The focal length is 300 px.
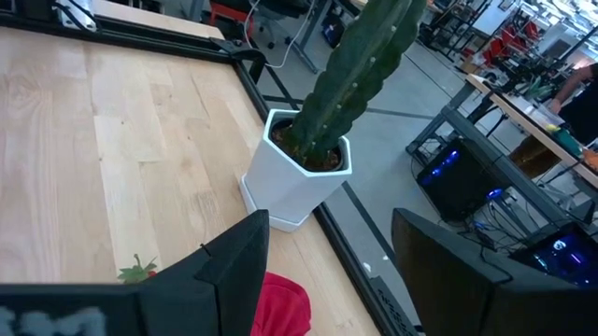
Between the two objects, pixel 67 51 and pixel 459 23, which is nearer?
pixel 67 51

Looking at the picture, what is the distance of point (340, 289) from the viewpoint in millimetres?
443

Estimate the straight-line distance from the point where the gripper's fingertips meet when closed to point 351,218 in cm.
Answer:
184.8

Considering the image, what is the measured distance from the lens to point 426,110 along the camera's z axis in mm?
3973

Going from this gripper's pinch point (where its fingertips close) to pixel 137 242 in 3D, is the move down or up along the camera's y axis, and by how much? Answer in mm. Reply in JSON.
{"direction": "down", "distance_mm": 68}

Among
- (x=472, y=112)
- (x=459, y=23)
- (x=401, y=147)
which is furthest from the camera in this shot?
(x=459, y=23)

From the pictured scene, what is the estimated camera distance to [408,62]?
16.951 ft

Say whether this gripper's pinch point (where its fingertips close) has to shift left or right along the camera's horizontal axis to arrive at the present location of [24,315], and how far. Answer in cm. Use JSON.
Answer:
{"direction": "left", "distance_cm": 4.3}

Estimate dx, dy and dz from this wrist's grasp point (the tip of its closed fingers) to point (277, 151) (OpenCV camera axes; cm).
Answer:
(-3.9, -4.1, 26.6)

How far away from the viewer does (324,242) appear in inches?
19.30

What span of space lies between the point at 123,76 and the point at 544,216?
7.955ft

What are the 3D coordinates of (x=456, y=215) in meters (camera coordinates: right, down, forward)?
(1.180, 0.341, 2.273)

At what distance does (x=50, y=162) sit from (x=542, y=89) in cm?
305.8

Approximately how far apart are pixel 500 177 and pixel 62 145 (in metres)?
2.35

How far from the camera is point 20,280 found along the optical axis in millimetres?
286

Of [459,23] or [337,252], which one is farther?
[459,23]

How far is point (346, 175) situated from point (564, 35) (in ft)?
16.43

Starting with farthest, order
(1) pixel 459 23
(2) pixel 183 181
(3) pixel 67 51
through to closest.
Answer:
(1) pixel 459 23 → (3) pixel 67 51 → (2) pixel 183 181

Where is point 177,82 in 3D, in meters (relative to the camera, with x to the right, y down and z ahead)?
(-0.245, -0.175, 0.604)

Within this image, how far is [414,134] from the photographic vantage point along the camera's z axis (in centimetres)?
325.3

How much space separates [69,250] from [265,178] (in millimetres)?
233

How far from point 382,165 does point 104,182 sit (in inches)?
92.01

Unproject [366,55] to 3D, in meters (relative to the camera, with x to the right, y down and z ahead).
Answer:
(0.070, -0.121, 0.317)

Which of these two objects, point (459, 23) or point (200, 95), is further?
point (459, 23)

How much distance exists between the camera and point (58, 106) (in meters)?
0.44

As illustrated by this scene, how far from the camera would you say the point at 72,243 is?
1.073 feet

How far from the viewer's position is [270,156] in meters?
0.39
